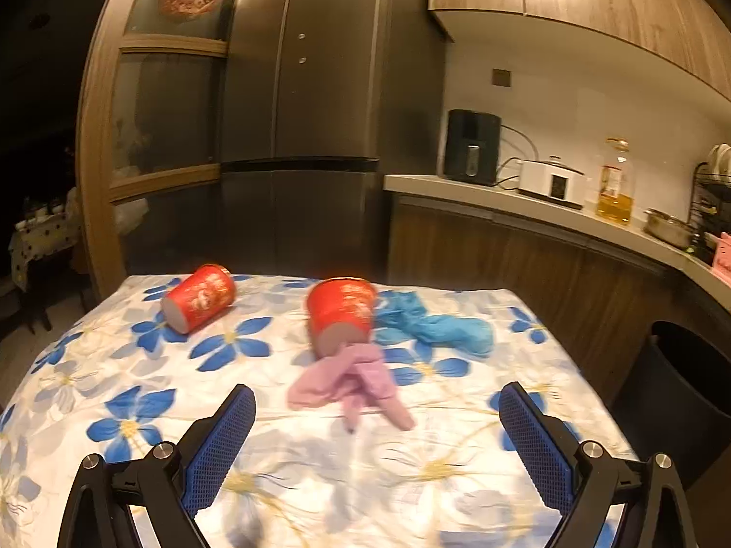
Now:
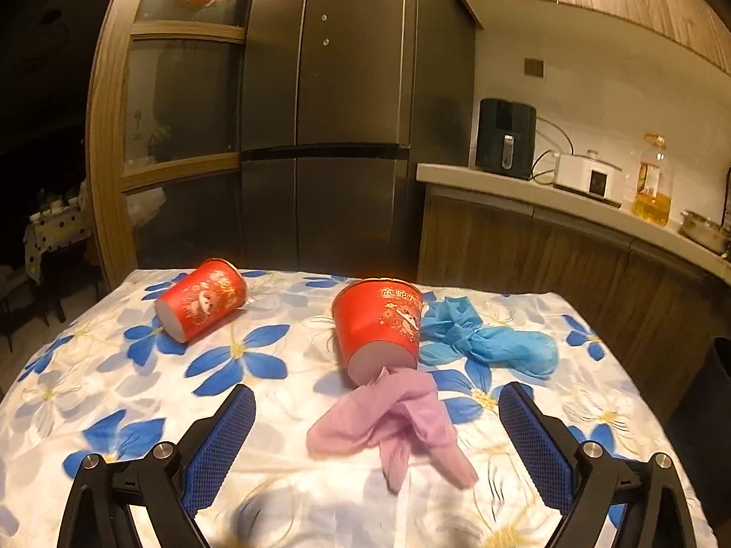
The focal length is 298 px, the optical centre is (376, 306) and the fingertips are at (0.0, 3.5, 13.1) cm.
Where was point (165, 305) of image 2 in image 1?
[171, 302]
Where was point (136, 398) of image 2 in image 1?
[149, 376]
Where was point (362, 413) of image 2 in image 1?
[327, 375]
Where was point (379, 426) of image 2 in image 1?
[340, 385]
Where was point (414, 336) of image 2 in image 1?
[367, 320]
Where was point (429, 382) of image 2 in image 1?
[378, 352]
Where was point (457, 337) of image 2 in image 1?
[406, 323]
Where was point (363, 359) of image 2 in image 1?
[327, 337]
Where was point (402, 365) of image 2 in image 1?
[357, 341]
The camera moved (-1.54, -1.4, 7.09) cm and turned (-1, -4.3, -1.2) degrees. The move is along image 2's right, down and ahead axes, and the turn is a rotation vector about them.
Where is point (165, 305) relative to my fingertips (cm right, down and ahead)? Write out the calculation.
In image 1: (171, 302)
Lens distortion: too large to triangulate
Estimated depth ≈ 22.9 cm
Right of the camera ≈ -19.9 cm
Down from the camera ≈ -0.1 cm
From the fingertips = (right, down, depth) - fingertips = (-19.9, -0.1, 22.9) - (0.0, 3.5, 13.1) = (-19.9, -3.6, 9.8) cm
Would the fingertips close on that exact spot? no
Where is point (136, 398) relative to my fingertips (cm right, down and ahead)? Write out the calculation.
In image 1: (149, 376)
Lens distortion: too large to triangulate
Estimated depth ≈ 17.6 cm
Right of the camera ≈ -19.6 cm
Down from the camera ≈ 7.5 cm
From the fingertips = (right, down, depth) - fingertips = (-19.6, 7.5, 17.6) - (0.0, 3.5, 13.1) = (-19.6, 4.0, 4.5) cm
Would the fingertips close on that exact spot? no
